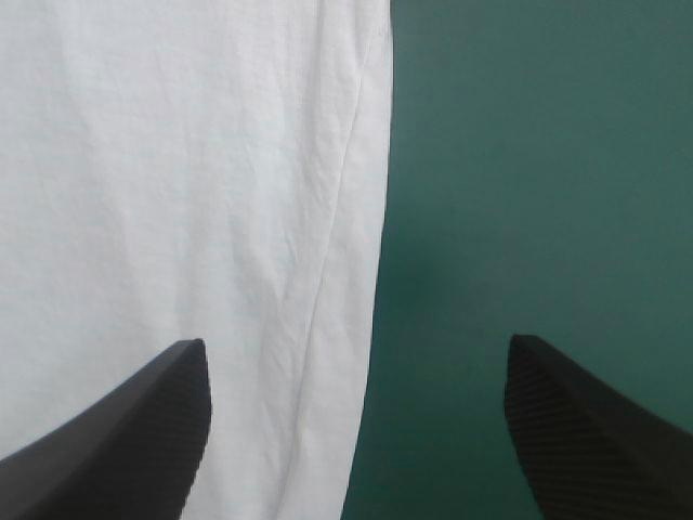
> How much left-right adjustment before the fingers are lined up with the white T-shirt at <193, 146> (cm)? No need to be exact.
7 centimetres left
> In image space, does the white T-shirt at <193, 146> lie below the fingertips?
no
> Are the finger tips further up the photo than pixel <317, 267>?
no
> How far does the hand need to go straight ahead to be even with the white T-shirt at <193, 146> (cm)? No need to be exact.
13 centimetres
